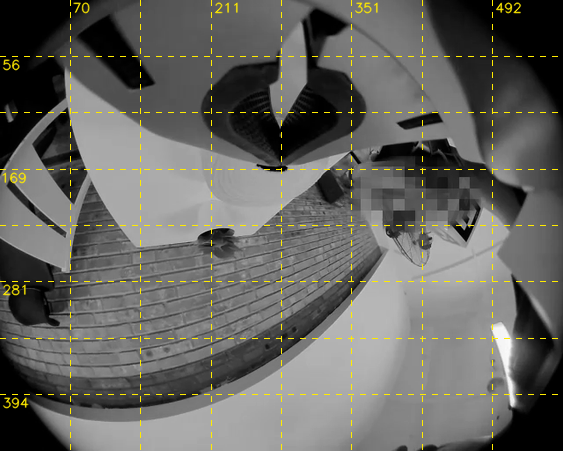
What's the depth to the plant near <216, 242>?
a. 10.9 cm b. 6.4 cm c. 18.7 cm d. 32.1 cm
d
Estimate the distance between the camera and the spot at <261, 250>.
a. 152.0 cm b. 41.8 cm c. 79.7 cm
c
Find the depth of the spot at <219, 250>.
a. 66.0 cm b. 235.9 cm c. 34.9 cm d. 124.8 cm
c
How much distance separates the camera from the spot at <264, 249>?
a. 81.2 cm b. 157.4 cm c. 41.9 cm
a
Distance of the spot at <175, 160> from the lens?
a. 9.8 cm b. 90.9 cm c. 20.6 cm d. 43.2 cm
c
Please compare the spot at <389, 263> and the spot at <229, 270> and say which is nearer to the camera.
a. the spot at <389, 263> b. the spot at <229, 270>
b
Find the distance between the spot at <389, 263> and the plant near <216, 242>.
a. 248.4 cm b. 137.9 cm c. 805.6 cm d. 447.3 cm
a
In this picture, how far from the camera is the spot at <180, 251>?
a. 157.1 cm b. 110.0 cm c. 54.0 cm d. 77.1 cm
c
